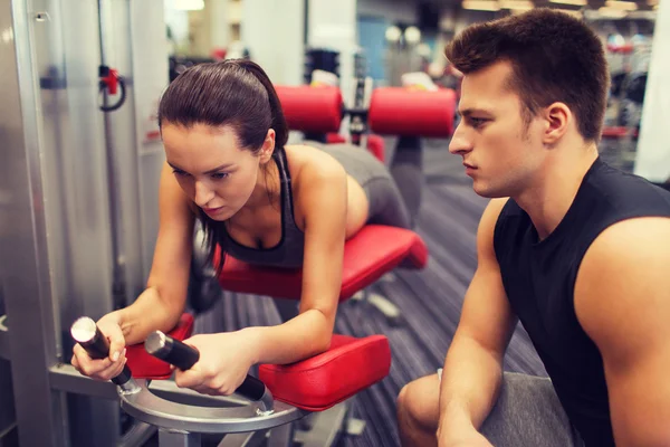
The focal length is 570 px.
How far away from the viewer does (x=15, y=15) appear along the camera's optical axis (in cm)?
109

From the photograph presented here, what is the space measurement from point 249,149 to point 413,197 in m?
1.38

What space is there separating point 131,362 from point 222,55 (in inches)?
238

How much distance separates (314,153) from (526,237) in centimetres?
57

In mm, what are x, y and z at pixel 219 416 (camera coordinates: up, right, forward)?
(-325, -195, 955)

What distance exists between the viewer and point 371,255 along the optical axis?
1.58 metres

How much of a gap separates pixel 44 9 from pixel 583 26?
3.61 feet

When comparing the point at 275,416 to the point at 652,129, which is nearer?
the point at 275,416

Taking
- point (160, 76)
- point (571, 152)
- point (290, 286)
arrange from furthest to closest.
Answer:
point (160, 76), point (290, 286), point (571, 152)

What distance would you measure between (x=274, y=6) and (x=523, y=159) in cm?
582

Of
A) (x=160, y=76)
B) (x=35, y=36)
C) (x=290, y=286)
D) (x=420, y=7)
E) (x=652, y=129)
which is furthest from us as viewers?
(x=420, y=7)

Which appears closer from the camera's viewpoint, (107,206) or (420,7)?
(107,206)

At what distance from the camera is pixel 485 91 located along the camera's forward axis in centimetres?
92

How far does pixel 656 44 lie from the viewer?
14.9 ft

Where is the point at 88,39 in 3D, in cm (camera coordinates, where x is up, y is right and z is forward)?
(45, -61, 140)

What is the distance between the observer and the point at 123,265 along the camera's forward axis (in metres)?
1.70

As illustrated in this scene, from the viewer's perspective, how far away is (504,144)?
906 millimetres

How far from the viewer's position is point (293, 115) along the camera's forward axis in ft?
7.14

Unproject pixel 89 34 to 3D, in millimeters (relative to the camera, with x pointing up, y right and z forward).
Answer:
(469, -607, 1400)

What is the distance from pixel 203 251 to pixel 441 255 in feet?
7.33

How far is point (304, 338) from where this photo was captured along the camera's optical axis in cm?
107

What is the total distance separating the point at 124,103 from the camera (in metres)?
1.61

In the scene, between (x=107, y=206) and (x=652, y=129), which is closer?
(x=107, y=206)
